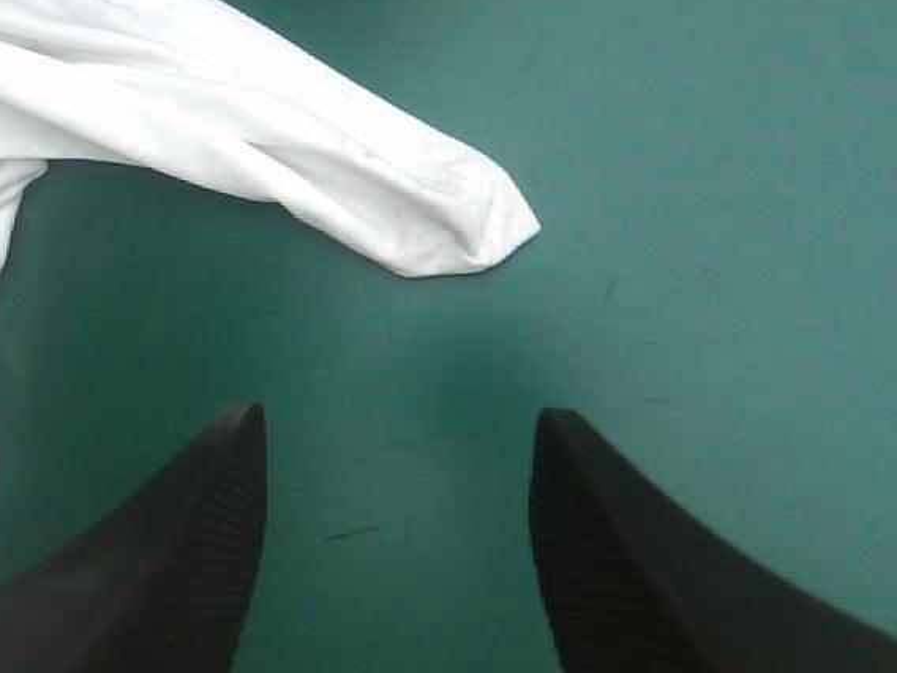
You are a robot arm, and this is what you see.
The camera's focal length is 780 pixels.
Question: I need the distance between the fingertips and the white cloth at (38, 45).
Answer: 29.9 centimeters

